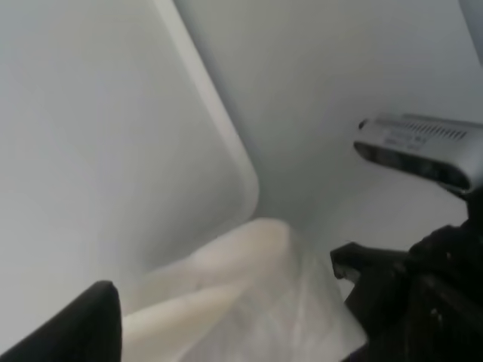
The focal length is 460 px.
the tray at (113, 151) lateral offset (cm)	9.0 left
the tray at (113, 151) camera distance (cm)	30.5
